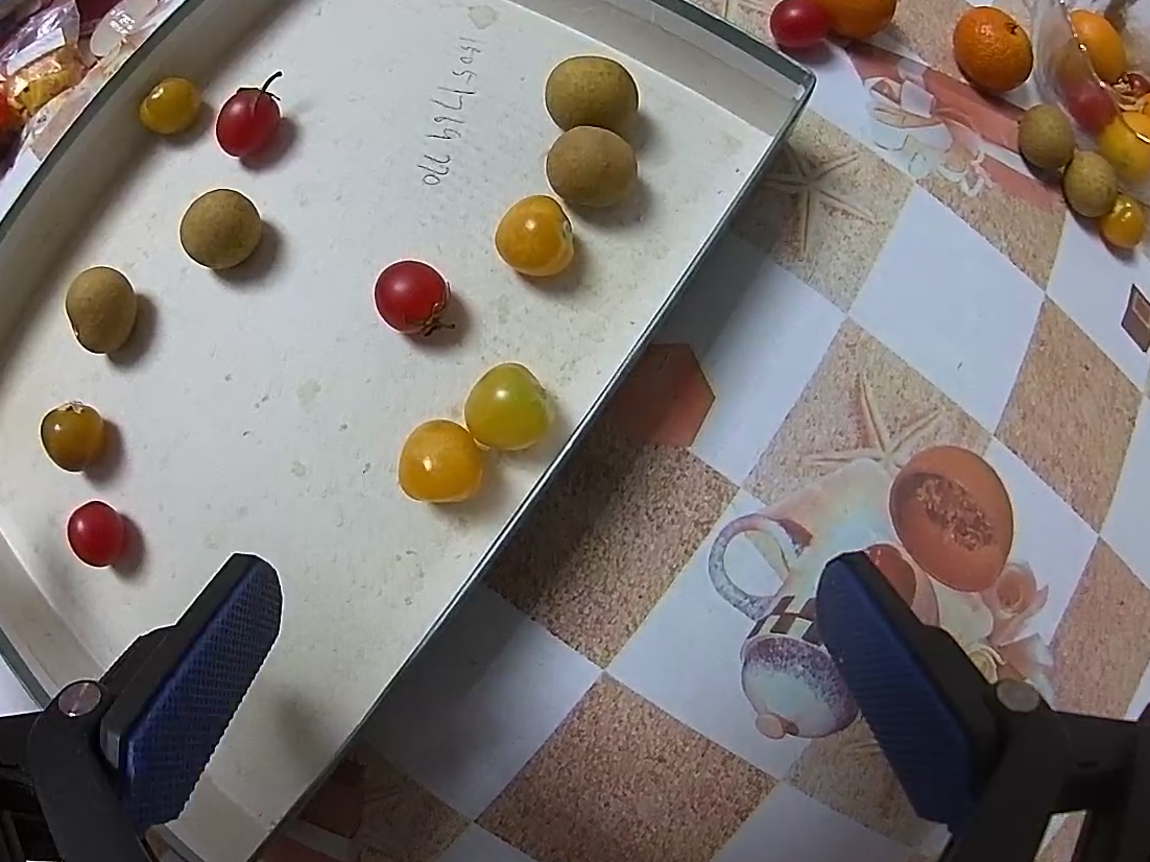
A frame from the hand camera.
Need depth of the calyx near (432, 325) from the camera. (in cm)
17.3 cm
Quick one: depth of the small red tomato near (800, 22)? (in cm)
19.4 cm
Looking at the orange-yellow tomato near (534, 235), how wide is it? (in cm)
2.1 cm
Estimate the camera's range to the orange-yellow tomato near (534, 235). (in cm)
16.9 cm
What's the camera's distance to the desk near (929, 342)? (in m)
0.181 m
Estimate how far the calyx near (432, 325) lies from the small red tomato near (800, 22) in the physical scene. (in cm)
16.9 cm
